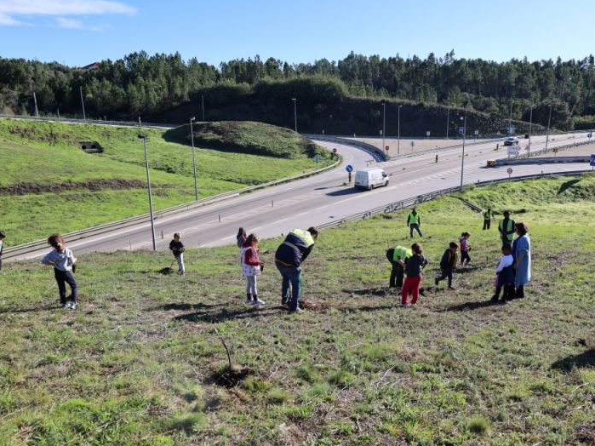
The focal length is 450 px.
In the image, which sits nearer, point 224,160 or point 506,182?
point 506,182

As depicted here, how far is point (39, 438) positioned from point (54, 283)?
9.56 metres

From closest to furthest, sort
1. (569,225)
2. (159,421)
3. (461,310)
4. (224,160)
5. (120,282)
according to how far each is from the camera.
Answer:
(159,421) → (461,310) → (120,282) → (569,225) → (224,160)

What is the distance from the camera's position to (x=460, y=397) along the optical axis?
23.2 ft

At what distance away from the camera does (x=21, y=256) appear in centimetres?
2983

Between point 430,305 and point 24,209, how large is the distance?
38.1 metres

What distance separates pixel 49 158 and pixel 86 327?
171ft

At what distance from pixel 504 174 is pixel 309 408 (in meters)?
55.4

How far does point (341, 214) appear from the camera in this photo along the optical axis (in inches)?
1516

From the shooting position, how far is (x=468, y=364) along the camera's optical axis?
823cm

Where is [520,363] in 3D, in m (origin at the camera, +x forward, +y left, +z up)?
(8.39, -4.16, -2.61)

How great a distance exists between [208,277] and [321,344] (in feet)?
26.7

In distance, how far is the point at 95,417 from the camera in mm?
6135

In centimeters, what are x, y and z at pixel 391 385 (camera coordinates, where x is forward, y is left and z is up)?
(736, -155, -268)

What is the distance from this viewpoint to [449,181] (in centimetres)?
5190

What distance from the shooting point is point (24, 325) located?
9623mm

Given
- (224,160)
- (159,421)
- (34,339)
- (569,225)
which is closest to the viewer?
(159,421)

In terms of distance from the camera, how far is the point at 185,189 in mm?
48703

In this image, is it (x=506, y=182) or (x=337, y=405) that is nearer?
(x=337, y=405)

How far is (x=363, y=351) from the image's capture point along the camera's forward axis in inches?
339

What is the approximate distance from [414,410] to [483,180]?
50.7 m

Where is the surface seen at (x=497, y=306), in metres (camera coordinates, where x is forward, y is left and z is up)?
(11.95, -5.32, -2.23)
